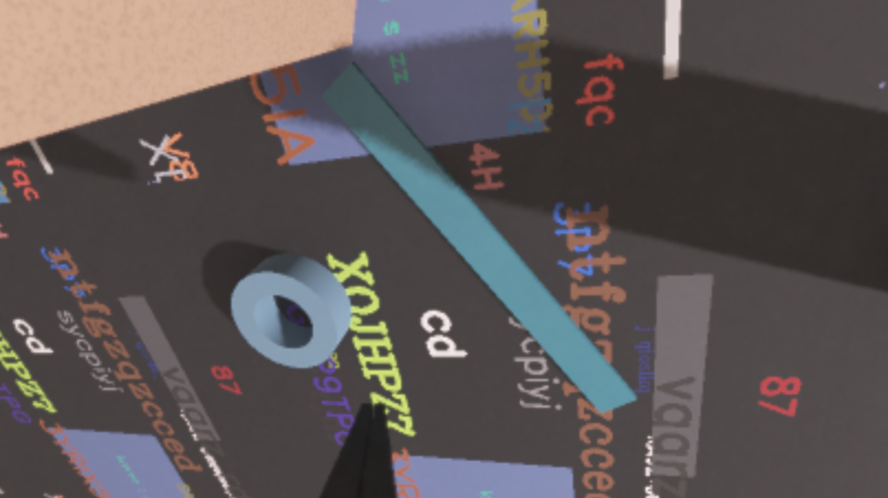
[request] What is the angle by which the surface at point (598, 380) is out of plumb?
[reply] around 89°
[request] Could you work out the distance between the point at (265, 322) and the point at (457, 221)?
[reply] around 116 millimetres
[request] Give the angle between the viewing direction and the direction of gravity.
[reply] around 30°
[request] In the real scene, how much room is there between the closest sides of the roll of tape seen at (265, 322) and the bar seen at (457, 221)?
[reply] around 61 millimetres
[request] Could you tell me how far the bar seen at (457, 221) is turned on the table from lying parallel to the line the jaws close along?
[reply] around 46°
